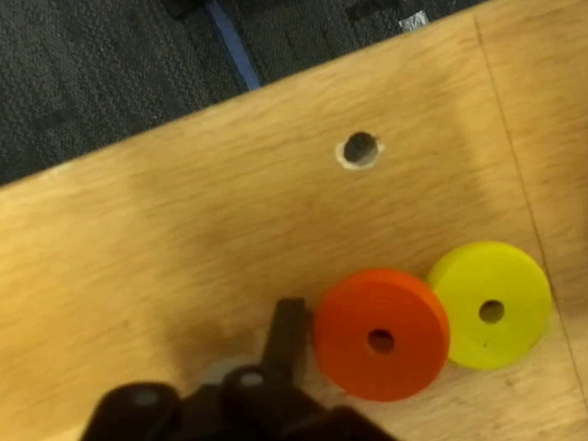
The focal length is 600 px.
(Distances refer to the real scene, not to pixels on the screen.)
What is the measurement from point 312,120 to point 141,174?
4.6 centimetres

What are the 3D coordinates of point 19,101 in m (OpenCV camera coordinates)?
(-0.426, -0.185, 0.992)

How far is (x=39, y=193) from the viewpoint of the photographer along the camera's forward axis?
0.159 meters

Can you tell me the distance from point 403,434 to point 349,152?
0.087 metres

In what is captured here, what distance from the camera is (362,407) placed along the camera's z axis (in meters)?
0.175

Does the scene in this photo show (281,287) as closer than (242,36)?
Yes

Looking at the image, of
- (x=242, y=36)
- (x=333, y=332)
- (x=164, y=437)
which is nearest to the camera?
(x=164, y=437)

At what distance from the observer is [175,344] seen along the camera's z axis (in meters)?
0.168

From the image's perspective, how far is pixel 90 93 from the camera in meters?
0.993

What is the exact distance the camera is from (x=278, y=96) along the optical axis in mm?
156

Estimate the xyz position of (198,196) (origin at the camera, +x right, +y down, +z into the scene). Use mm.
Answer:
(-25, -6, 161)

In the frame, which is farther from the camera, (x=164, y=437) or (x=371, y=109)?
(x=371, y=109)

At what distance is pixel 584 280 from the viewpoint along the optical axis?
170 mm

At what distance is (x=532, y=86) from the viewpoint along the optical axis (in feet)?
0.520

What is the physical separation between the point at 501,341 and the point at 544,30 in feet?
0.279

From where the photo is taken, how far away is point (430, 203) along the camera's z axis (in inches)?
6.44

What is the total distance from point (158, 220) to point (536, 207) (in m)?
0.104

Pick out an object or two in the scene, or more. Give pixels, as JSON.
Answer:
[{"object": "yellow ring", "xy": [491, 306]}, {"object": "orange ring", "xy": [381, 334]}]
